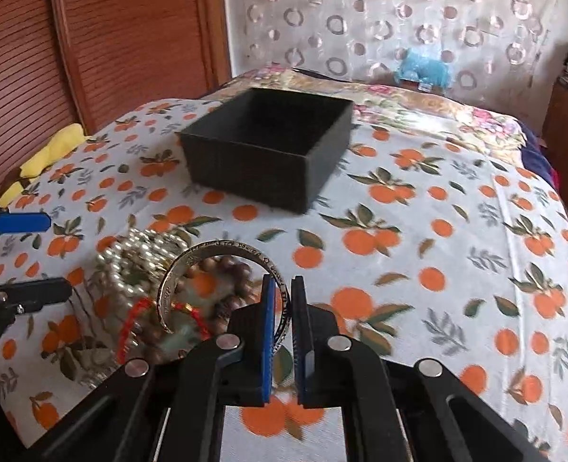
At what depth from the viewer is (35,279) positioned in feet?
0.652

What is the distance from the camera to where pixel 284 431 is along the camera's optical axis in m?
0.130

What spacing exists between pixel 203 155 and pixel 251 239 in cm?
8.9

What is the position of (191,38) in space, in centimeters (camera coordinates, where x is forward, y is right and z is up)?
(105.5, -41.6, 85.5)

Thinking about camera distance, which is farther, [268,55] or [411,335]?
[268,55]

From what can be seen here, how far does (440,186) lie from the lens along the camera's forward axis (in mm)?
264

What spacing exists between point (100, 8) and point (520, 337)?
3.960 ft

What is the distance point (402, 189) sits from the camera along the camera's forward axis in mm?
262

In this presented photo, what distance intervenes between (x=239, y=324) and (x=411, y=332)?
0.404 ft

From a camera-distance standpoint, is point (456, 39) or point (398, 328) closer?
point (398, 328)

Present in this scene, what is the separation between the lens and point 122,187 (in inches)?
11.33

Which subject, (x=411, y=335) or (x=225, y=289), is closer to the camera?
(x=411, y=335)

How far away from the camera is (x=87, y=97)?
2.394 ft

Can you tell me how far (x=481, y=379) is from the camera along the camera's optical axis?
134 millimetres

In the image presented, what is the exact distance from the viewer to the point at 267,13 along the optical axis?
68.20 inches

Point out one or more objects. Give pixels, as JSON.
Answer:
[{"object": "silver bangle", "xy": [209, 268]}]

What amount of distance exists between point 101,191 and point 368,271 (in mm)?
291

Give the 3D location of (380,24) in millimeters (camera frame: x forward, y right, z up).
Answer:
(1515, 647, 1357)
